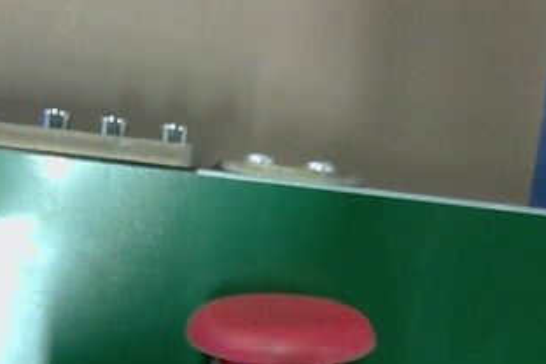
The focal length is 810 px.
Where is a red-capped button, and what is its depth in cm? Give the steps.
Location: (259, 329)
Edge pixels: (188, 327), (373, 333)
Span in the image = sqrt((373 - 188)**2 + (333 - 327)**2) = 185 px
Physical span ~ 4.3 cm
Distance = focal length * physical span / span in the image = 810 * 4.3 / 185 = 18.8 cm
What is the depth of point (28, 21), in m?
0.256
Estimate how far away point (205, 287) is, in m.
0.191
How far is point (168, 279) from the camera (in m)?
0.191
